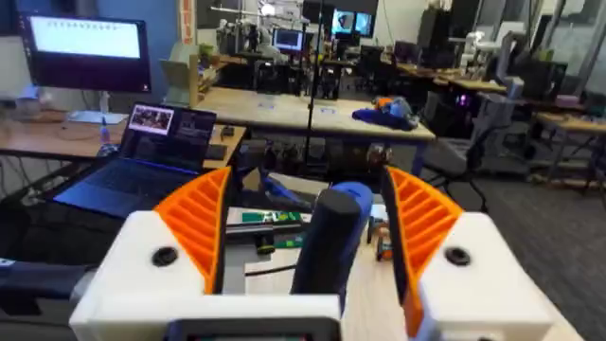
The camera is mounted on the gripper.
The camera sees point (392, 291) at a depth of 0.720 metres.
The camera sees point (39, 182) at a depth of 2.609 metres.
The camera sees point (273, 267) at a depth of 0.756 metres.
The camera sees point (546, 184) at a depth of 3.963 metres.
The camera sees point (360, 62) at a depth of 5.944 metres.
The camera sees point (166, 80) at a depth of 2.509 metres.
